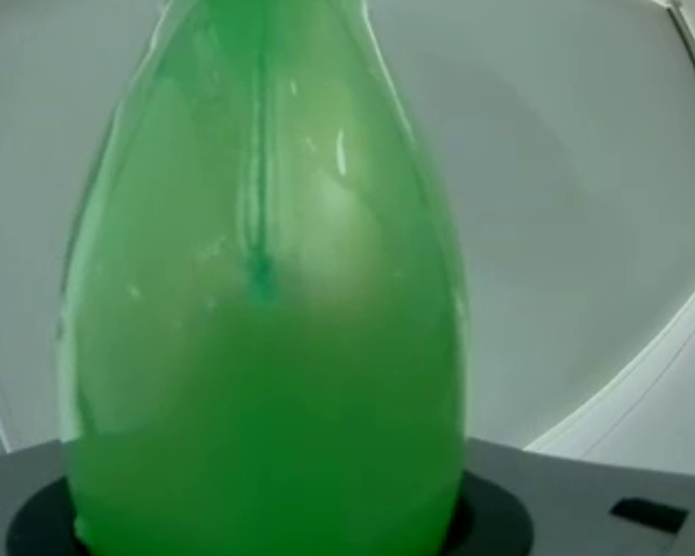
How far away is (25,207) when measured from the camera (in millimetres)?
202

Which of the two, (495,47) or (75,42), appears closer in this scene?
(75,42)

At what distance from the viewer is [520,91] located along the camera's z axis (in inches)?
17.31

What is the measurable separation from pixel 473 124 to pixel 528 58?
212 mm

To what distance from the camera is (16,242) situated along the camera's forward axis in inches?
7.87

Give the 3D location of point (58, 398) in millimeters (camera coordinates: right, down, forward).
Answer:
(-248, 115, 216)

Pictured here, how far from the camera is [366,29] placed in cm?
32.3

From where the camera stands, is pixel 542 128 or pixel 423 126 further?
pixel 542 128

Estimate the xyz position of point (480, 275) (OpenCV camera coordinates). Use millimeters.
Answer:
(157, -2, 393)

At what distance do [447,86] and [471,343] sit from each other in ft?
1.020

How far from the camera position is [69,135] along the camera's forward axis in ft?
0.715

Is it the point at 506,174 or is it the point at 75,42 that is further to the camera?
the point at 506,174

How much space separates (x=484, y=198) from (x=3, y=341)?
1.751 feet

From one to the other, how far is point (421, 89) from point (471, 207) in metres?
0.152

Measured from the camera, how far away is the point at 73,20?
0.210 m

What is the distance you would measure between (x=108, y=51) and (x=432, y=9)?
413 millimetres

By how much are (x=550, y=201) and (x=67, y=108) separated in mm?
599

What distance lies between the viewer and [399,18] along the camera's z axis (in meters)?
0.361

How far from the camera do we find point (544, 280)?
442mm

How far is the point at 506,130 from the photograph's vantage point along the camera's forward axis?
42.1cm

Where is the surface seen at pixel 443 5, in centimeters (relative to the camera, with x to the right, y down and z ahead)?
(15.5, -37.8, 39.3)
